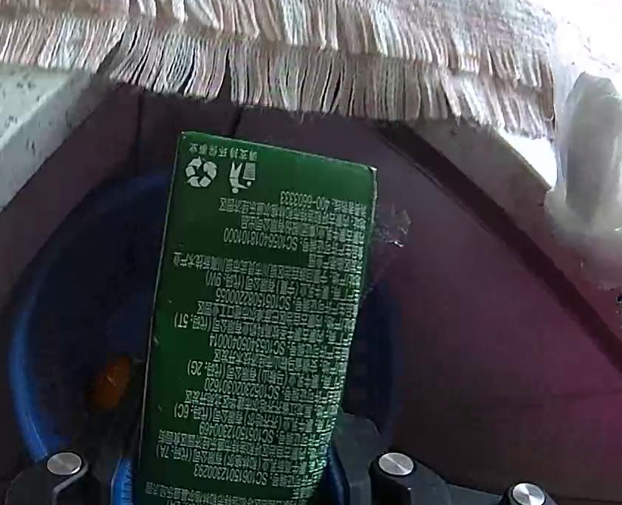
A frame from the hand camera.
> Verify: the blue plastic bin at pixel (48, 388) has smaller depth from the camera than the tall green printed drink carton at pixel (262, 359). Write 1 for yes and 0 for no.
0
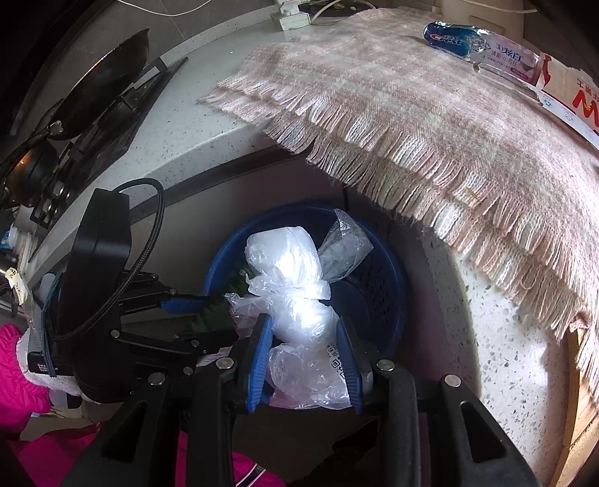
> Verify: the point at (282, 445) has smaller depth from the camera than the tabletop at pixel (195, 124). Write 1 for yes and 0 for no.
0
